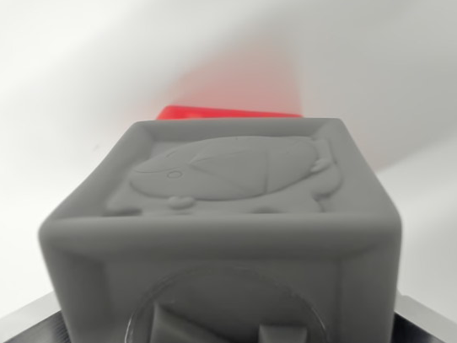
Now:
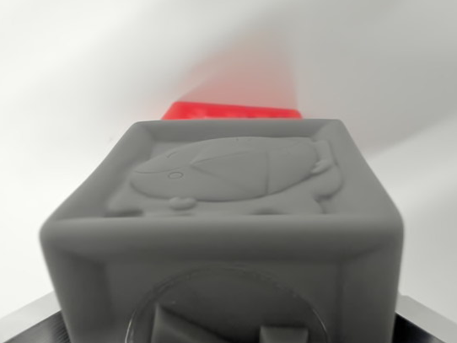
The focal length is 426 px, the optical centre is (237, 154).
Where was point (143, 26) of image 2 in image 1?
[134, 24]
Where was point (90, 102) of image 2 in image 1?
[75, 105]
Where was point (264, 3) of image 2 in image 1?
[265, 1]
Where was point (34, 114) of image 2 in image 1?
[14, 117]
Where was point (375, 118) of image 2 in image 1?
[383, 127]
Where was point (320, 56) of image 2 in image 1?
[325, 59]
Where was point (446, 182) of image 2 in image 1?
out of view
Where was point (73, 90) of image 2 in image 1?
[57, 92]
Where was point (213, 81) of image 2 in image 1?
[209, 84]
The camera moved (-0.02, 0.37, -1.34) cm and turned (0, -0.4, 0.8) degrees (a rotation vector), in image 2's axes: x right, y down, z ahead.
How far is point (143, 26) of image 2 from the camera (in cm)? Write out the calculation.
Same point in image 1: (134, 24)
Lens distortion: small
Without the rotation = (134, 24) rotated by (0, 0.4, -0.8) degrees = (135, 26)
Shift in x = 135 − 143 = -8 px, too small to triangulate
Estimated depth ≈ 17.3 cm
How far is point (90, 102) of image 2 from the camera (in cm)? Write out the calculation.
Same point in image 1: (75, 105)
Lens distortion: small
Without the rotation = (75, 105) rotated by (0, 0.4, -0.8) degrees = (78, 107)
Shift in x = 78 − 90 = -12 px
Pixels from centre = 78 − 237 = -159 px
Depth = (focal length × move right − pixels from centre × move ahead) / shift = (426 × (-0.02) − (-159) × (-1.34)) / (-12) = (-8.52 − 213.06) / (-12) = -221.58 / (-12) = 18.5 cm
